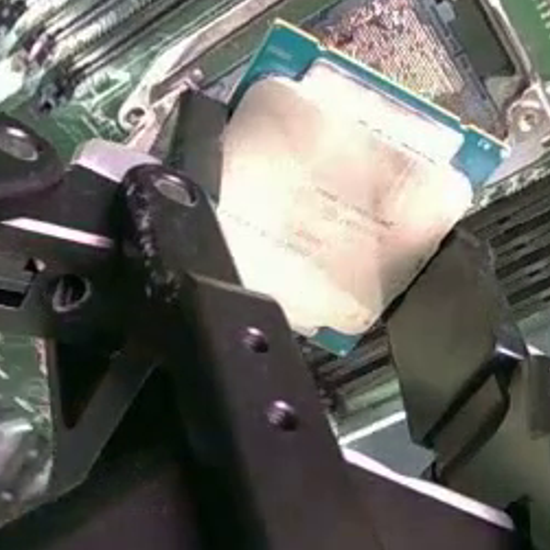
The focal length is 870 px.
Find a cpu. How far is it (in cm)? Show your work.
Pixel: (334, 200)
Edges: (221, 134), (432, 255)
Apparent size = sqrt((432 - 221)**2 + (255 - 134)**2) = 243 px
Physical size ~ 4.3 cm
Depth = focal length * physical size / apparent size = 870 * 4.3 / 243 = 15.4 cm
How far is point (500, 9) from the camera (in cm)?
20.1
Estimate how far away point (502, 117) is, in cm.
21.5
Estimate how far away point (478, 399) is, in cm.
12.8
